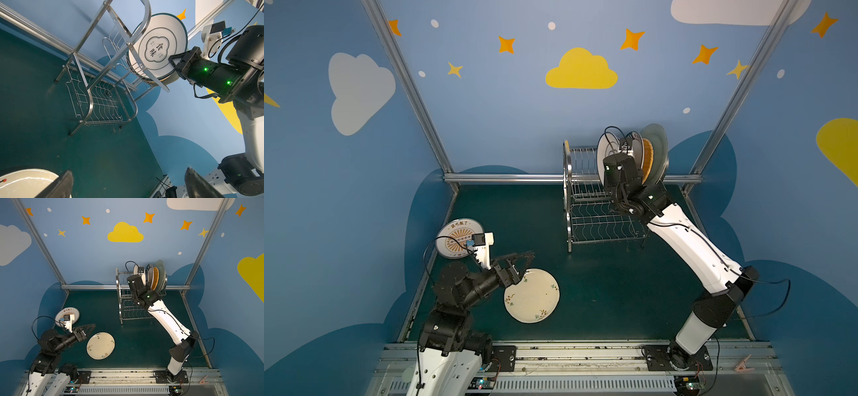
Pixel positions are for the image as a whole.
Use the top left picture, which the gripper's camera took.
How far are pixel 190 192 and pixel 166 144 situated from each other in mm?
779

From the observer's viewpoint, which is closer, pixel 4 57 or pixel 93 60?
pixel 4 57

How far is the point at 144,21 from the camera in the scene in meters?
0.26

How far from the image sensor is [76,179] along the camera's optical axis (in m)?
0.31

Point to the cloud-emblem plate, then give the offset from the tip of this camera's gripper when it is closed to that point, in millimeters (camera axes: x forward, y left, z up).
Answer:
(159, 47), offset (323, -100, 226)

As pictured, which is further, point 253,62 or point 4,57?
point 4,57

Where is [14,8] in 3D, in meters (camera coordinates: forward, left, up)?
(0.383, 0.389, 0.279)

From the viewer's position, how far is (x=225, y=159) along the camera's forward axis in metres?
0.39

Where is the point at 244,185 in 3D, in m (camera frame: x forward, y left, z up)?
(0.315, -0.331, -0.238)

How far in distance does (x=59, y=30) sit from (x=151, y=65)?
416mm

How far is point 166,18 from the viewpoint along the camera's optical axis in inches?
15.11

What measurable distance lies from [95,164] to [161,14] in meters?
0.53

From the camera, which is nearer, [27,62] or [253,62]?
[253,62]

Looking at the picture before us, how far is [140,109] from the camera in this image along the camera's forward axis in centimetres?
93.0

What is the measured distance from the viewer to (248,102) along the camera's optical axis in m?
0.24

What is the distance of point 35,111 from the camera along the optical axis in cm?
32.7

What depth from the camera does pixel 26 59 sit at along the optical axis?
398mm

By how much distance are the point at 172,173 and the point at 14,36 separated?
1041mm
